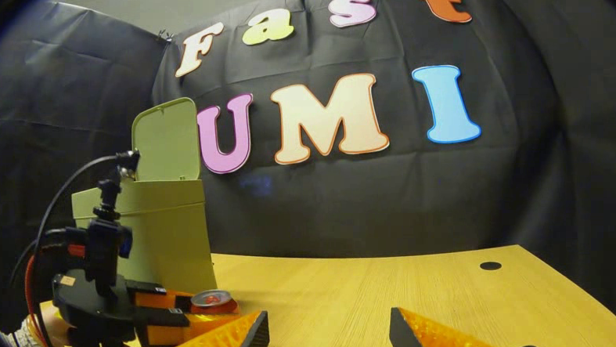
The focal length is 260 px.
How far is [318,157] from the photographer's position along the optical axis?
2.540 feet

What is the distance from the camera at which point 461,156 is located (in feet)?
2.06

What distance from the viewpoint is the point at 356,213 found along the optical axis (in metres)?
0.71

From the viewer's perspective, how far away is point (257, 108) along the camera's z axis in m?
0.88

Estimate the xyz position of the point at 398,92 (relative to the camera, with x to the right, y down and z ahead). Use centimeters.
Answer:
(27.9, -29.8, 71.6)

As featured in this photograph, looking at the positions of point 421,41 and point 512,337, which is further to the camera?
point 421,41

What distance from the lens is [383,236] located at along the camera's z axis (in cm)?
67.7

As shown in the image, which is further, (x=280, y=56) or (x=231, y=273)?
(x=280, y=56)

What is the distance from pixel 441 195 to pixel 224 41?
122.3 cm

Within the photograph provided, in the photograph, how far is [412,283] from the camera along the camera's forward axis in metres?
0.44

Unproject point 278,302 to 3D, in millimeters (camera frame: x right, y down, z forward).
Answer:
(-64, 286, 429)

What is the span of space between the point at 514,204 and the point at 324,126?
66.3 cm

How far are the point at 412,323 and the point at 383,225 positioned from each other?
608 mm

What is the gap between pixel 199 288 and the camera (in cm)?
34.2

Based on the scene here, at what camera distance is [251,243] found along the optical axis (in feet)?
2.70

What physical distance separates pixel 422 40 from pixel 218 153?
35.40 inches

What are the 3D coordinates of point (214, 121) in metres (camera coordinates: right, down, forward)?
(-0.380, -0.244, 0.940)

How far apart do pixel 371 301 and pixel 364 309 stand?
2.9 cm

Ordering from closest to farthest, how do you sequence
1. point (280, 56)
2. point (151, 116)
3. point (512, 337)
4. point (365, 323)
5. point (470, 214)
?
1. point (512, 337)
2. point (365, 323)
3. point (151, 116)
4. point (470, 214)
5. point (280, 56)

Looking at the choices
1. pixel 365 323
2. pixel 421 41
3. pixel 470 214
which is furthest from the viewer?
pixel 421 41

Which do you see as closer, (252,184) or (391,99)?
(391,99)

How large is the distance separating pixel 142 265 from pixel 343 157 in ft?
2.04

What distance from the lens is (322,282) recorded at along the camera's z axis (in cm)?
51.7
